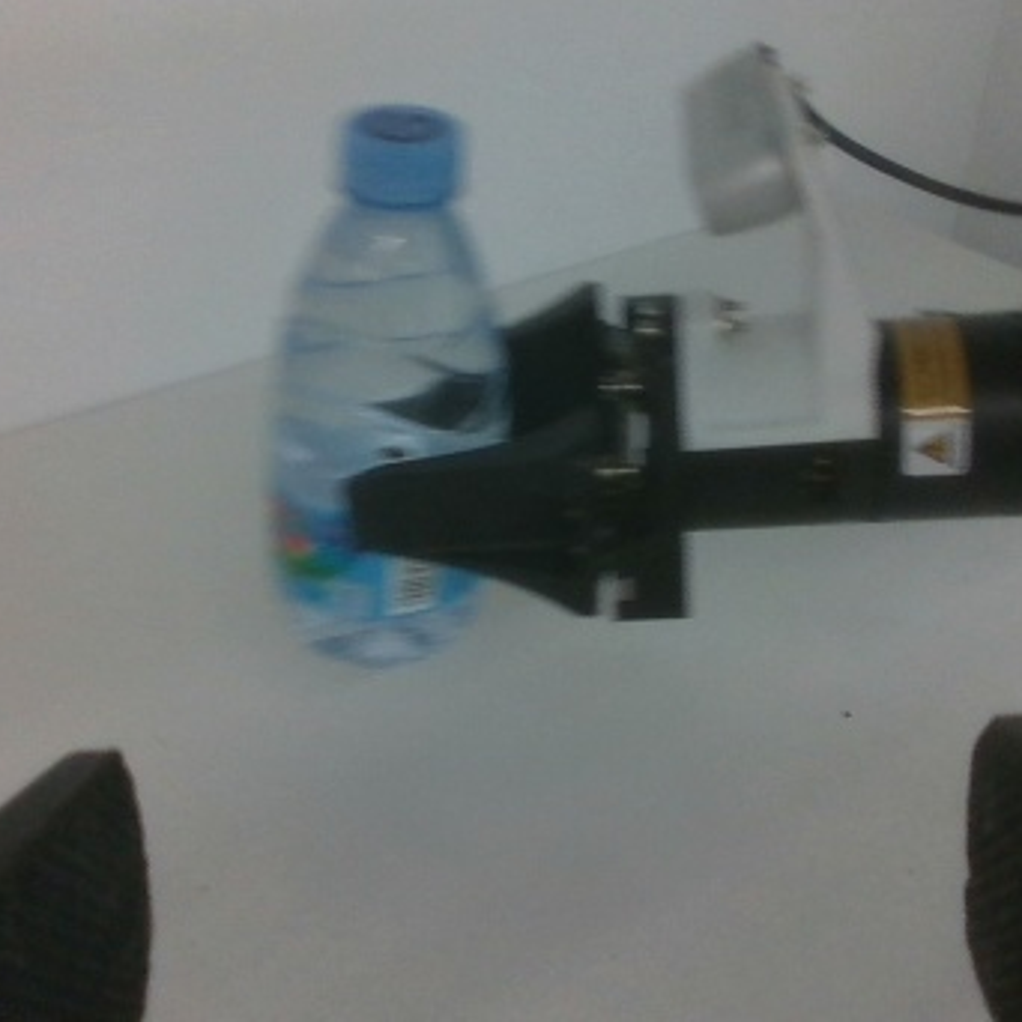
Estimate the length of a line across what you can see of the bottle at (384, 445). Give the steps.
Physical size ~ 14.9 cm
Edges: (354, 658), (432, 108)
Size in pixels = sqrt((432 - 354)**2 + (658 - 108)**2) = 556 px
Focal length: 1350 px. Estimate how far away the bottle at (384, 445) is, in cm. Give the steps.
Distance from the camera = focal length * physical size / size in pixels = 1350 * 14.9 / 556 = 36.2 cm
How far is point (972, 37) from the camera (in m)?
0.896
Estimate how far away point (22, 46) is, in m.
0.542
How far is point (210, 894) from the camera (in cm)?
41.1
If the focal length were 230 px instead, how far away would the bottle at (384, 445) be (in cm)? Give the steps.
Distance from the camera = focal length * physical size / size in pixels = 230 * 14.9 / 556 = 6.2 cm
